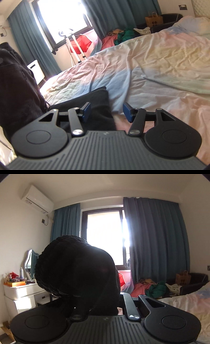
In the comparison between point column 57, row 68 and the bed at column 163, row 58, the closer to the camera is the bed at column 163, row 58.
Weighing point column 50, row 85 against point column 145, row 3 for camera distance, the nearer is point column 50, row 85.
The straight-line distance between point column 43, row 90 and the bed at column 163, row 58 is eighty-seven centimetres.
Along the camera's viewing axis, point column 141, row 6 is one hundred thirty-nine centimetres out.
